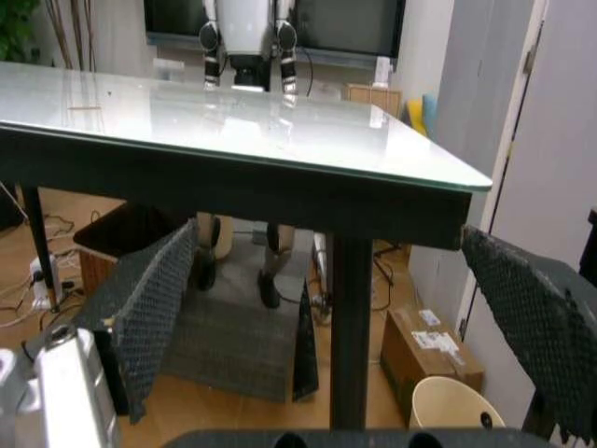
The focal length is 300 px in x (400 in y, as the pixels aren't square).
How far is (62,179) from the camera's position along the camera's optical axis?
283 millimetres

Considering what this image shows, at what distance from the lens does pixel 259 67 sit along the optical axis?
1062 mm

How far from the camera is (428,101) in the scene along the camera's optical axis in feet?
6.62

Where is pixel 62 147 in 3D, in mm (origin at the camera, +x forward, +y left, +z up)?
(266, 207, 50)

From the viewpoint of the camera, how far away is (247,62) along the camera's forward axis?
3.387ft

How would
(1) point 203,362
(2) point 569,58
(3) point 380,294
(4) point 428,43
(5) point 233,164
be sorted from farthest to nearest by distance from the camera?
1. (4) point 428,43
2. (3) point 380,294
3. (1) point 203,362
4. (2) point 569,58
5. (5) point 233,164

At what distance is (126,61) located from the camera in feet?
8.28

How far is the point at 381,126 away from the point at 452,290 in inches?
35.55

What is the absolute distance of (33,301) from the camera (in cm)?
132.4

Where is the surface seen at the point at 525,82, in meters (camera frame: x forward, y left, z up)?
(0.862, -0.658, 0.303)

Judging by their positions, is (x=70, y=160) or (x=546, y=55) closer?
(x=70, y=160)

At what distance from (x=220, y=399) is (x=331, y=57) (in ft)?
6.15

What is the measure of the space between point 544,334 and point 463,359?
1.05 metres

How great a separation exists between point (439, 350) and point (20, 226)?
2.37 meters

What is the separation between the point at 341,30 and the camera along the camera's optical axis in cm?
216.4

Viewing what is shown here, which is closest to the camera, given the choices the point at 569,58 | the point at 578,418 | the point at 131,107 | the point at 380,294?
the point at 578,418

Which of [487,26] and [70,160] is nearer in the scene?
[70,160]

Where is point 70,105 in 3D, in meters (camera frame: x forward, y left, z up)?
(0.362, 0.273, 0.107)

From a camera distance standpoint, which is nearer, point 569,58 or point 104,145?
point 104,145

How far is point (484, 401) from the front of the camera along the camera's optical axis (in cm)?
78.3

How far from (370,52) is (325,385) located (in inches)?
70.81

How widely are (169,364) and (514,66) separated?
52.28 inches

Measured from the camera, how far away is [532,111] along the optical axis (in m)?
0.83
